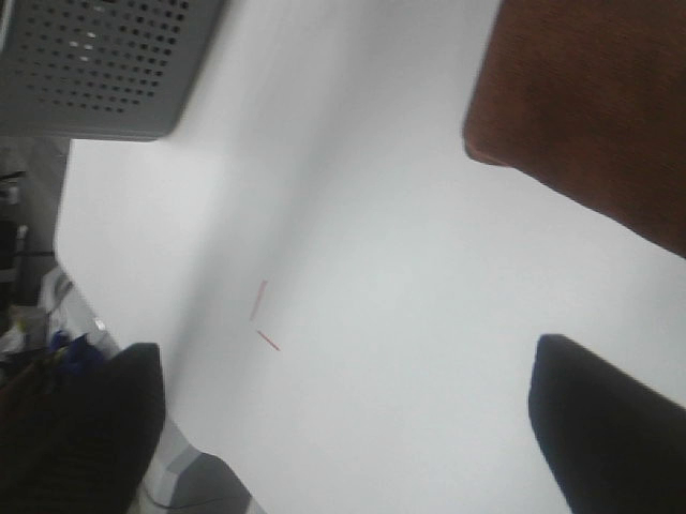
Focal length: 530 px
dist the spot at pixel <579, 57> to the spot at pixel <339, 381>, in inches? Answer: Around 9.8 inches, point to point.
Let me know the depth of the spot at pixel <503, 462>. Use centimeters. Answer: Maybe 29.3 centimeters.
